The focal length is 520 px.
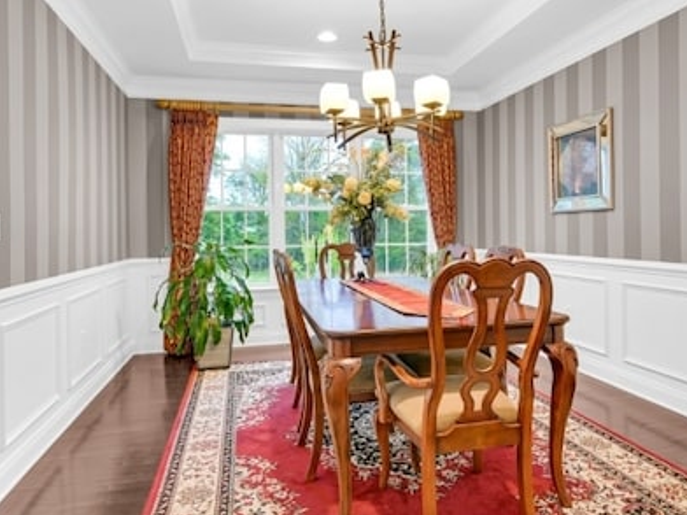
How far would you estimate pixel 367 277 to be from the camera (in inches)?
142

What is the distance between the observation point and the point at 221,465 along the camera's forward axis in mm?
2596

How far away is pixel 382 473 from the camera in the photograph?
2.27 metres

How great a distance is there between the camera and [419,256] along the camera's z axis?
567cm

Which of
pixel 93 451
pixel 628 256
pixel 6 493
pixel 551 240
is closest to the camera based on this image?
pixel 6 493

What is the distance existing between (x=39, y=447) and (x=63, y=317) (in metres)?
0.75

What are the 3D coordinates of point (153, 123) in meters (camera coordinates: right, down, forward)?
(-1.79, -1.28, 4.96)

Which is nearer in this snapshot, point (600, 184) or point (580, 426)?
point (580, 426)

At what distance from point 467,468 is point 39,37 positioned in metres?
3.12

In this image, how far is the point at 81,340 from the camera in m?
3.52

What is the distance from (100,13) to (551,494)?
3793 mm

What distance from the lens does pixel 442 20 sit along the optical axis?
392cm

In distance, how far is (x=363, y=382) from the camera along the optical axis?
7.94ft

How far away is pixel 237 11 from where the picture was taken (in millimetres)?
3744

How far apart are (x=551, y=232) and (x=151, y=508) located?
358 cm

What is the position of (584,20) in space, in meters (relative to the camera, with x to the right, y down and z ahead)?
(1.72, -1.69, 3.59)

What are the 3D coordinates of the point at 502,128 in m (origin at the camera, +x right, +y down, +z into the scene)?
(1.58, -1.29, 5.09)

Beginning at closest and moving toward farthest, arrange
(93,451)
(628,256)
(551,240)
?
(93,451) < (628,256) < (551,240)

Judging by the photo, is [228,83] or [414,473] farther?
[228,83]

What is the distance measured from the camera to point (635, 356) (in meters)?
3.48

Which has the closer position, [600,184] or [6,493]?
[6,493]

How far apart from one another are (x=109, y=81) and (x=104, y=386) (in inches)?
95.1

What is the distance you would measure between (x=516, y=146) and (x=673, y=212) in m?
1.89
